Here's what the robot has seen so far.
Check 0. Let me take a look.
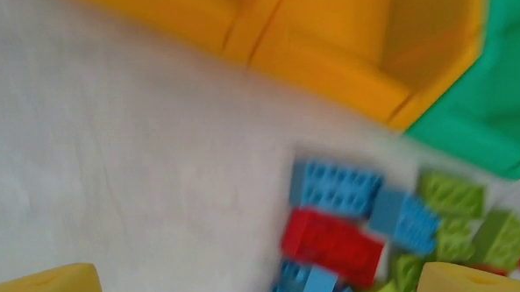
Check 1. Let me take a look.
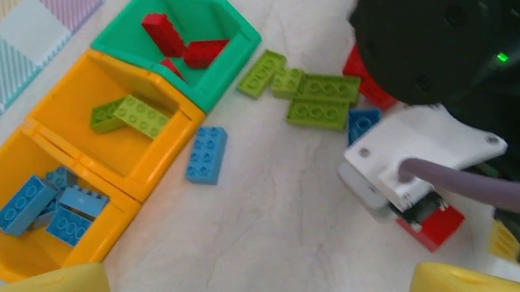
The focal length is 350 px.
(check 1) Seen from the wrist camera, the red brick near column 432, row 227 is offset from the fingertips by 5 in right.
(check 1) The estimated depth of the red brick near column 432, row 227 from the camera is 10 in.
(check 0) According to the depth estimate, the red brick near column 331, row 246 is 9 in from the camera.
